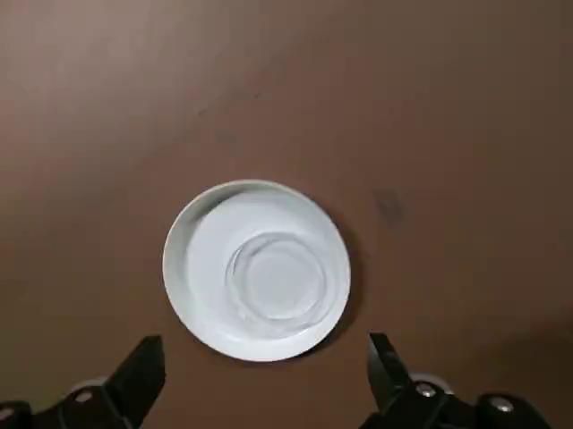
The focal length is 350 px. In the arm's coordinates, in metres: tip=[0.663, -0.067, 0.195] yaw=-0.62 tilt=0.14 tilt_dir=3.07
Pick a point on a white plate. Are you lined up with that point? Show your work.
White plate: at (257, 265)
Spot straight below the gripper: (301, 237)
Gap right in the picture ~ -0.044 m
Gap up in the picture ~ -0.031 m
Picture right, in the arm's axes = (cos(yaw), sin(yaw)) = (cos(-0.62), sin(-0.62)) = (0.814, -0.581)
Picture up, in the arm's axes = (-sin(yaw), cos(yaw)) = (0.581, 0.814)
Move = gap right * picture right + gap up * picture up = -0.044 * (0.814, -0.581) + (-0.031) * (0.581, 0.814) = (-0.054, 0.000) m
New position = tip + move = (0.663, -0.067) + (-0.054, 0.000) = (0.609, -0.067) m
Distance to move = sqrt((-0.054)**2 + 0.000**2) = 0.054 m
Lined up (within 0.02 m)? 0.054 >= 0.02, so no
